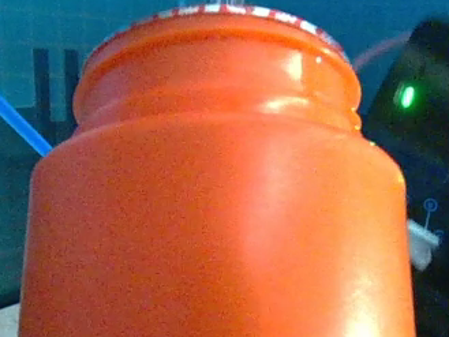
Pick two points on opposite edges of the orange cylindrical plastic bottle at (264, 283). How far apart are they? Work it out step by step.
Physical size ≈ 4.5 cm
Endpoints: (23, 283), (410, 283)
Size in the image = 410 − 23 = 387 px
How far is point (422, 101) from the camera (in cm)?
27.4
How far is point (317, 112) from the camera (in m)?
0.062
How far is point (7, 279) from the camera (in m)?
0.653
